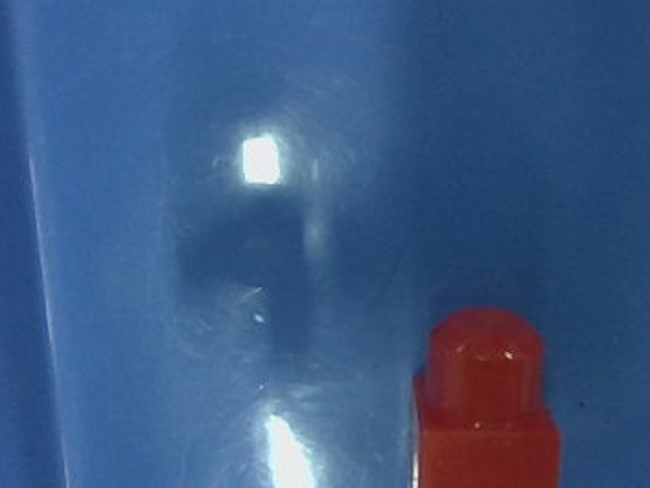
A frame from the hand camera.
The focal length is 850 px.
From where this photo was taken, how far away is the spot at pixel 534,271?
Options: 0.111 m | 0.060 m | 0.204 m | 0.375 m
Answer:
0.204 m
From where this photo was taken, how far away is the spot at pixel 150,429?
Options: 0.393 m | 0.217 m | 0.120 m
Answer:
0.217 m
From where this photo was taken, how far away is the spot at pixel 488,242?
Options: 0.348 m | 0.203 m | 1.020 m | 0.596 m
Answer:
0.203 m
